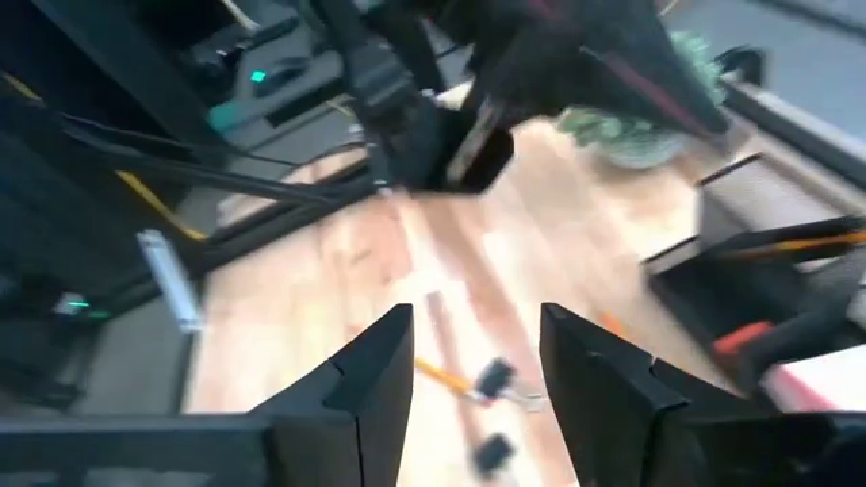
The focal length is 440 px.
How far forward is the loose pencil located at (440, 372), measured from the fingertips along where the gripper points? Don't use digits.
twenty-five centimetres
Estimate the left/right move needed to align the gripper with the organizer located at (758, 272). Don't use digits.
right twenty-two centimetres
In the gripper's own frame, what is the left/right and up/down move toward the loose pencil located at (440, 372)? Don't use digits.
left one centimetre, down twenty-one centimetres
How far forward is the organizer located at (758, 272), measured from the fingertips along where the gripper points? Don't use digits.
nineteen centimetres
